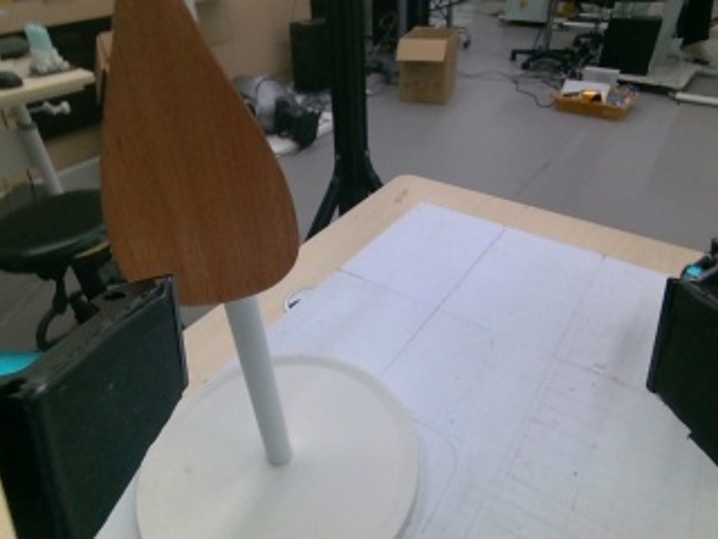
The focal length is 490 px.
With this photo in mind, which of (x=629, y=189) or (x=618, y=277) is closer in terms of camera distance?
(x=618, y=277)

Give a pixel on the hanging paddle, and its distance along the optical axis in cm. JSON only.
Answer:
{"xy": [191, 158], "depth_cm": 21.1}

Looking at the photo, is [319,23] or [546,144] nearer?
[546,144]

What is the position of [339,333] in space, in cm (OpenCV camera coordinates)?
(-1.9, 6.4, 49.3)

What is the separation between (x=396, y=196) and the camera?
748 mm

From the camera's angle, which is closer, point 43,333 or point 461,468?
point 461,468

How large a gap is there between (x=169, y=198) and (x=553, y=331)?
15.56 inches

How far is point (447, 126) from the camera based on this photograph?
273.1 centimetres

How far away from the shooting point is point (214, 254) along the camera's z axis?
0.247 metres

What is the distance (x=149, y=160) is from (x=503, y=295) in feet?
1.359

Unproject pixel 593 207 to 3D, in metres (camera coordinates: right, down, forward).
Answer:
(0.948, -0.250, 1.945)

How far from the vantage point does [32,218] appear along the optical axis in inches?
43.43

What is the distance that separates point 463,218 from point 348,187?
94.1cm

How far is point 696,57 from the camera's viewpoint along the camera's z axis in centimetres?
356.6

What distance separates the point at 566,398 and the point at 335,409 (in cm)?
20.0

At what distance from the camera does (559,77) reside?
3451 mm

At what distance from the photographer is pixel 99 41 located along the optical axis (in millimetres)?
2212

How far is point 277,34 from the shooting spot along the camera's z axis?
10.605 feet
